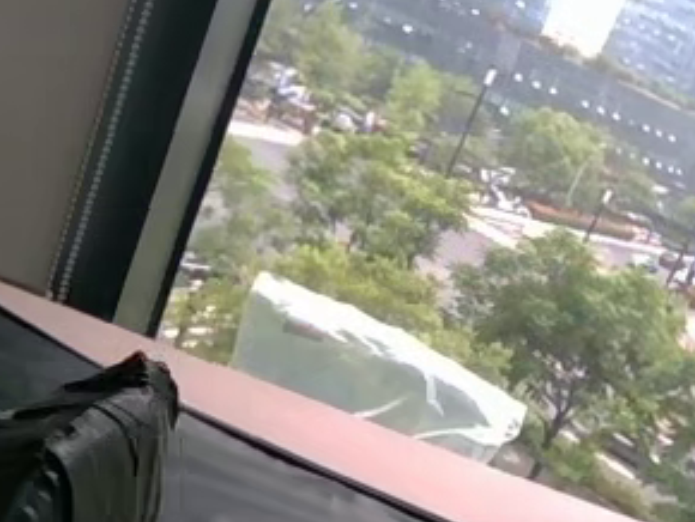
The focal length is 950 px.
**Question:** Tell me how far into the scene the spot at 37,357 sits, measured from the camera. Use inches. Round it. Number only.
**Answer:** 14

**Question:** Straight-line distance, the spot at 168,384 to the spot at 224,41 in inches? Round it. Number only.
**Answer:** 25

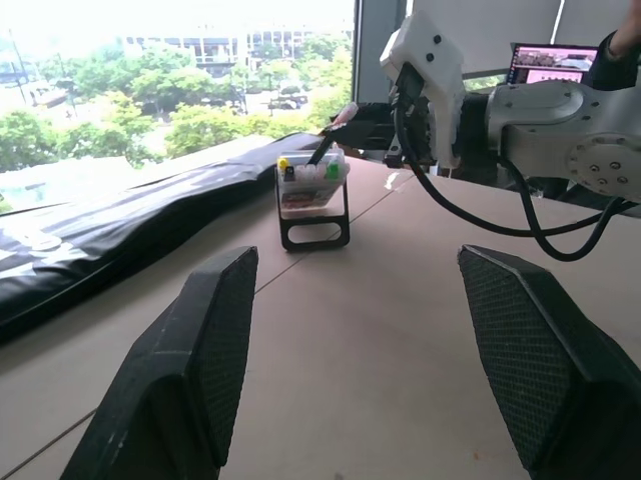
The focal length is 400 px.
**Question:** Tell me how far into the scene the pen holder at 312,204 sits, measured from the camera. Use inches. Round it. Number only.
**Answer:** 18

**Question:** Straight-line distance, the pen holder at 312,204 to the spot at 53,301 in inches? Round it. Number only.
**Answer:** 11

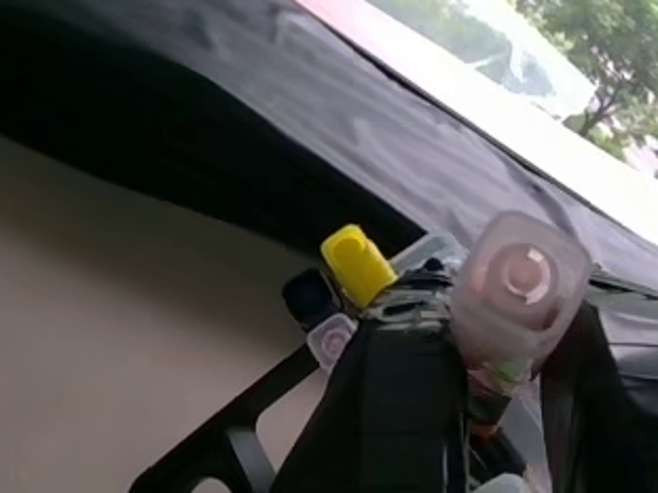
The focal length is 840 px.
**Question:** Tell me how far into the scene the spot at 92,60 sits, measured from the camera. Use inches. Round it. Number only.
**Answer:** 10

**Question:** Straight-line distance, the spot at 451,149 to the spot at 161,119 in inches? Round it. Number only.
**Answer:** 5

